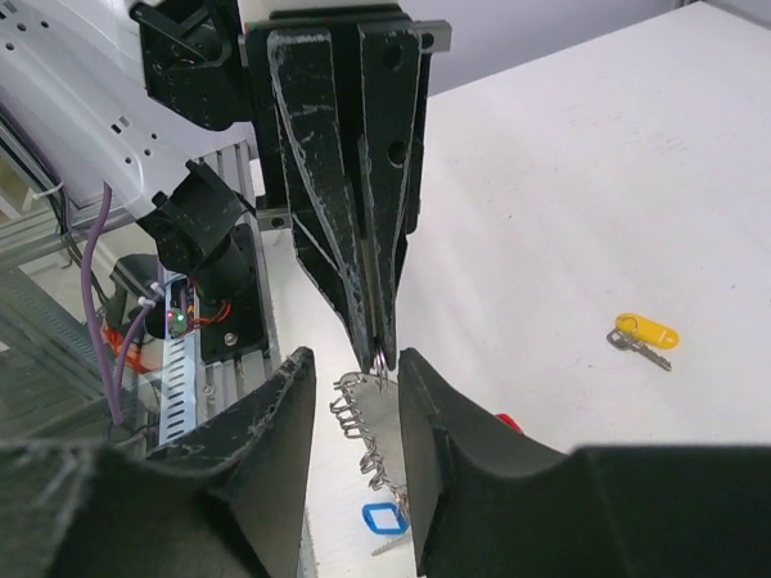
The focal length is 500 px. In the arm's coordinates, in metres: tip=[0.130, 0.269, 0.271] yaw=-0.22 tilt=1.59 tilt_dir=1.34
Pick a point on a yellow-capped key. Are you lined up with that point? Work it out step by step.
Yellow-capped key: pixel (646, 330)
Spot straight below the gripper: (452, 564)
Error right in the picture ≈ 0.180 m
Error up in the picture ≈ 0.164 m
Picture right, in the arm's axes = (cos(yaw), sin(yaw)) = (cos(-0.22), sin(-0.22)) = (0.976, -0.218)
Picture up, in the arm's axes = (-sin(yaw), cos(yaw)) = (0.218, 0.976)
Move = error right × picture right + error up × picture up = 0.180 × (0.976, -0.218) + 0.164 × (0.218, 0.976) = (0.211, 0.121) m
Target = tip + move = (0.130, 0.269) + (0.211, 0.121) = (0.341, 0.390) m
Length of the move = √(0.211² + 0.121²) = 0.243 m
Lined up (within 0.02 m)? 0.243 ≥ 0.02, so no
